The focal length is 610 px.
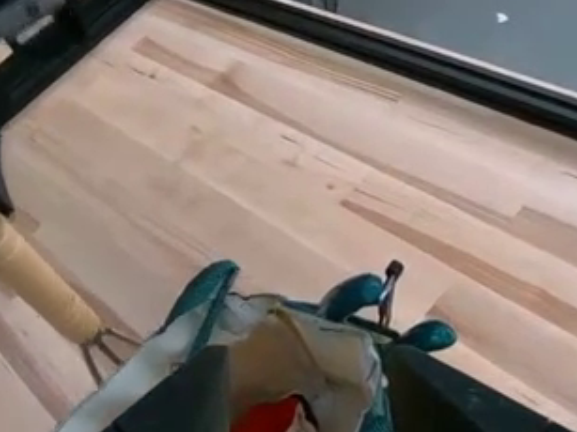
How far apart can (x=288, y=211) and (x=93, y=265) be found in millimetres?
176

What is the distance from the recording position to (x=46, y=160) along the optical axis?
2.044ft

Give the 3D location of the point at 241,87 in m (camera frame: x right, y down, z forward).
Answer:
(-0.047, -0.125, 0.608)

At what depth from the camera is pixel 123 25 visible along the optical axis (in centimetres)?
73.7

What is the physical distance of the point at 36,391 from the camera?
45.5 cm

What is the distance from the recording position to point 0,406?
45.4 centimetres

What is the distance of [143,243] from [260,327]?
0.27 metres

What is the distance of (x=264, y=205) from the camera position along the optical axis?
50.9 cm

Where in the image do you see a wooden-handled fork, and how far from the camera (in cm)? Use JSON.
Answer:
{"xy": [34, 277], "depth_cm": 22.7}

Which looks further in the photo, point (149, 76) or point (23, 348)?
point (149, 76)

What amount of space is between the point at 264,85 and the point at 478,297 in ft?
0.99

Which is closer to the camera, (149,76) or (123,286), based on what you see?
(123,286)

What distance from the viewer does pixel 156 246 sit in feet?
1.68

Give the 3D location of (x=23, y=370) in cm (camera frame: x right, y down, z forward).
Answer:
(-21.3, 12.4, 47.0)

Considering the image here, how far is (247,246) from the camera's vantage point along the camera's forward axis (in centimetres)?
48.8

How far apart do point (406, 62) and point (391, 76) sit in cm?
1.8

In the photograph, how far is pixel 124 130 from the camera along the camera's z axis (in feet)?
2.02

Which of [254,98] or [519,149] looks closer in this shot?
[519,149]
